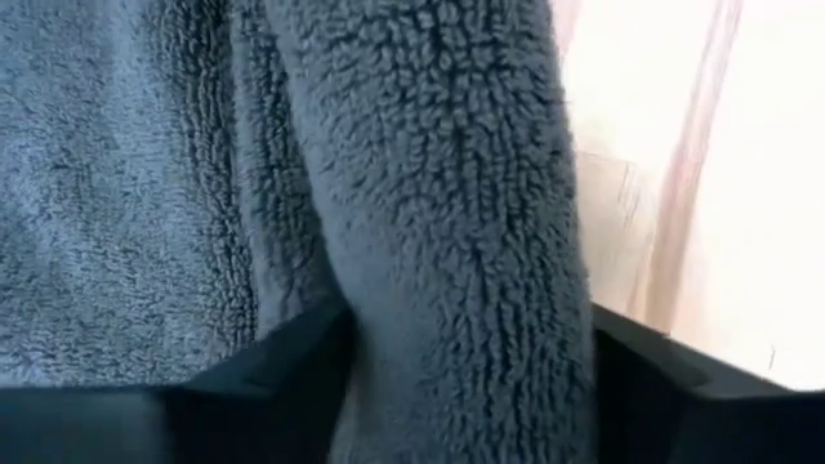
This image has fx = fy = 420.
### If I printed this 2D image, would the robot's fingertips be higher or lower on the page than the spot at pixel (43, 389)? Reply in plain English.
In the 2D image, the robot's fingertips appear higher than the spot at pixel (43, 389).

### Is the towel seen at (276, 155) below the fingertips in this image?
No.

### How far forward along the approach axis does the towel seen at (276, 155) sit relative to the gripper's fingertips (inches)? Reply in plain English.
Still 0.2 in.

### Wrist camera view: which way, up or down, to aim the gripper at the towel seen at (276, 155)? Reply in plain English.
Direction: up.

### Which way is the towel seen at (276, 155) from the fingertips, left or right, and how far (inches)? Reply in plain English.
1.7 in to the left or so.

